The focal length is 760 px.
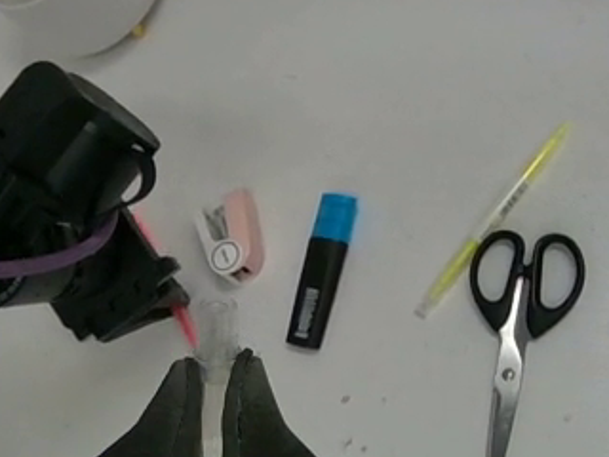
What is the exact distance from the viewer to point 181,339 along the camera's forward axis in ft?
1.751

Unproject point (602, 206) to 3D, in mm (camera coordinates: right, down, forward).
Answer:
(173, -12, 453)

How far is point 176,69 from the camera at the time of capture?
25.07 inches

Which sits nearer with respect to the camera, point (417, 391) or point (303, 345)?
point (417, 391)

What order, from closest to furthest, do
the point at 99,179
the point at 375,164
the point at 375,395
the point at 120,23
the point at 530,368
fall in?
the point at 99,179 → the point at 530,368 → the point at 375,395 → the point at 375,164 → the point at 120,23

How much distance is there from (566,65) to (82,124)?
0.315 meters

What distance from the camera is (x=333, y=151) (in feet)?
1.780

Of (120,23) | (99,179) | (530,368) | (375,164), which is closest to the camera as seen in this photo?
(99,179)

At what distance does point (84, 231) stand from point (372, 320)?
0.199 m

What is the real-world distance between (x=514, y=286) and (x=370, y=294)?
91 mm

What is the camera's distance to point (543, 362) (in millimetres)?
431

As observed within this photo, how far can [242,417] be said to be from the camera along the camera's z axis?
4.15 inches

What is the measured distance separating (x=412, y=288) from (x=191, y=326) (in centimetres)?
15.9

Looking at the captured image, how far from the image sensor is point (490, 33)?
20.83 inches

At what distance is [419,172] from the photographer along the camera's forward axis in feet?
1.669

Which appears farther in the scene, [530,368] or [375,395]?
[375,395]

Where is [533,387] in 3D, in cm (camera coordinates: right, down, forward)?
(12.9, 9.0, 42.8)

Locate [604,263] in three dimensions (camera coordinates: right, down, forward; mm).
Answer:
(170, 21, 440)

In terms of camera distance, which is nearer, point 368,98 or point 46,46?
point 368,98

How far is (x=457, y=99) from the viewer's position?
519 mm

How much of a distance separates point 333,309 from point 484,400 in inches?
4.44

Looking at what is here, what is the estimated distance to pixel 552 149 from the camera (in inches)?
18.81

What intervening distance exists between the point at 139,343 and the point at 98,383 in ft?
0.148
